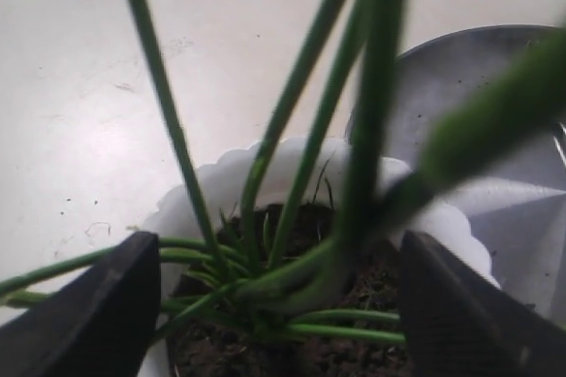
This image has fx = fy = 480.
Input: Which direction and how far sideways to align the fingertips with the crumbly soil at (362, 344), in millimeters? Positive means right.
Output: 29
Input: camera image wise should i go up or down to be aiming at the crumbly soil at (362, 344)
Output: down
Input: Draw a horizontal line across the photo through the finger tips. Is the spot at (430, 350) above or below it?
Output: below
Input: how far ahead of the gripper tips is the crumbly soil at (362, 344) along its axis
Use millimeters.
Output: 30
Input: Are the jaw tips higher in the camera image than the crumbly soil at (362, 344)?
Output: yes
